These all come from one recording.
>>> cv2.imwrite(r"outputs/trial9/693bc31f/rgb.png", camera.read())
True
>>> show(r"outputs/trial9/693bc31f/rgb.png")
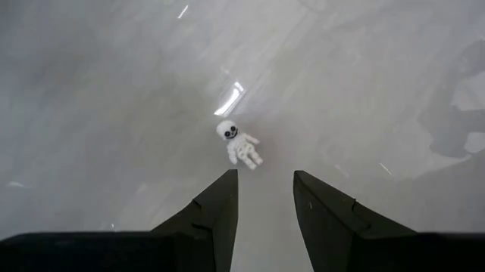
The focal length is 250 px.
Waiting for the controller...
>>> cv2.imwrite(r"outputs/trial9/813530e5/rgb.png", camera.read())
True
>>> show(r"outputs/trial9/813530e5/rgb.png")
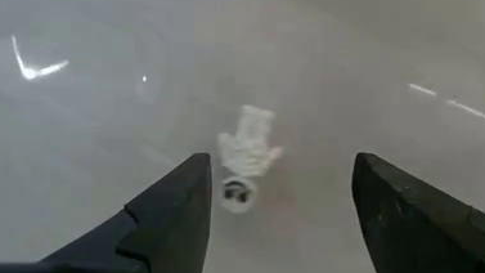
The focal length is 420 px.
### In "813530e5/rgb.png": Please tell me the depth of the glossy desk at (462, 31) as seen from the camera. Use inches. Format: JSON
{"answer_in": 5}

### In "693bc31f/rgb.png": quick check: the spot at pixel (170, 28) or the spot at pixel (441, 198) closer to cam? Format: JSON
{"answer": "spot at pixel (170, 28)"}

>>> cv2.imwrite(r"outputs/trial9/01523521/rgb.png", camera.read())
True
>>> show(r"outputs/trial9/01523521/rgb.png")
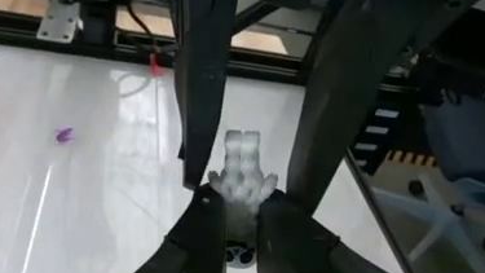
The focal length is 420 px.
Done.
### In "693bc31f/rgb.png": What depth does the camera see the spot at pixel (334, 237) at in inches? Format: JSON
{"answer_in": 3}

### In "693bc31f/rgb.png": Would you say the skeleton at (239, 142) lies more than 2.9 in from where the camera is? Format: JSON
{"answer": true}

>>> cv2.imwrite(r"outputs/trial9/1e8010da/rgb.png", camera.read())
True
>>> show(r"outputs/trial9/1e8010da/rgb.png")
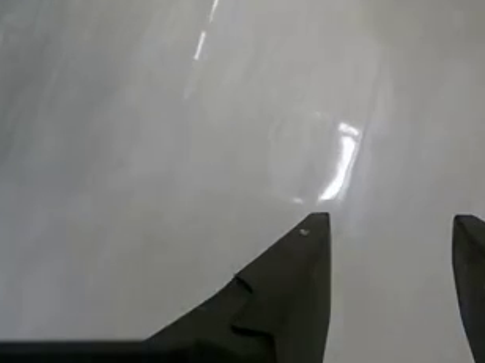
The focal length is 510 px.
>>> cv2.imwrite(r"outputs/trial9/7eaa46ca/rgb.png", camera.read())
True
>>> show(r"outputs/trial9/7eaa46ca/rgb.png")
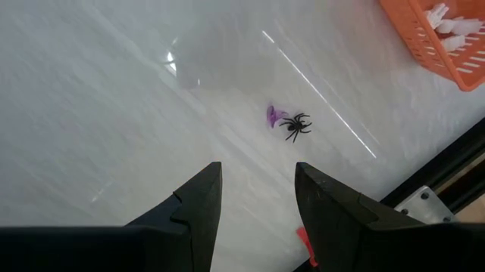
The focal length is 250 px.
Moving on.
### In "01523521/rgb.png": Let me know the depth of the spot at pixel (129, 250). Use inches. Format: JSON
{"answer_in": 15}

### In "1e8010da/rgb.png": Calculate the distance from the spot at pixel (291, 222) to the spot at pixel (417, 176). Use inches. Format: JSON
{"answer_in": 3}

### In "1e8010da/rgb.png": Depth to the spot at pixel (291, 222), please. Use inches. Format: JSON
{"answer_in": 10}

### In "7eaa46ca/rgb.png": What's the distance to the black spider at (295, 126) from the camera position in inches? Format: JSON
{"answer_in": 11}

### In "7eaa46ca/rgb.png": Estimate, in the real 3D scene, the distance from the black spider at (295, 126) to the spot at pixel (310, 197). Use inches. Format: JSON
{"answer_in": 7}

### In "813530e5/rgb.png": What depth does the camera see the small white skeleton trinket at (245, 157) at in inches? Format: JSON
{"answer_in": 6}

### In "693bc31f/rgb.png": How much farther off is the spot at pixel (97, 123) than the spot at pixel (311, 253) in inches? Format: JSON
{"answer_in": 2}

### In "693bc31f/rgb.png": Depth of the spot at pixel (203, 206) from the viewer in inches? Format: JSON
{"answer_in": 3}

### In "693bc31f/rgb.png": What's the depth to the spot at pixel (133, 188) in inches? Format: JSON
{"answer_in": 6}

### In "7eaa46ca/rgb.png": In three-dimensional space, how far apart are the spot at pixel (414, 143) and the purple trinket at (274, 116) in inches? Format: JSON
{"answer_in": 7}

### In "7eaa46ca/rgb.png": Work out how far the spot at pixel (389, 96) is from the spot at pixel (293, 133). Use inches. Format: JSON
{"answer_in": 4}

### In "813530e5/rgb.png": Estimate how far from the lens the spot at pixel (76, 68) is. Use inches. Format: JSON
{"answer_in": 6}

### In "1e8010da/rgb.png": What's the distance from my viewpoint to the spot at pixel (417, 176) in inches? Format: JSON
{"answer_in": 10}

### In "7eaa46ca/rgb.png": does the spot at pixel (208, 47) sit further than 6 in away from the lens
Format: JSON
{"answer": true}

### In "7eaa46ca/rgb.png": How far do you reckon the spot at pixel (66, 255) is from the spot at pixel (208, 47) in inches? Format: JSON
{"answer_in": 9}

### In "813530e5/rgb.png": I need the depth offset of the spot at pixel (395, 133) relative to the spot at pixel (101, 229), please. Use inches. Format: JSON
{"answer_in": 3}

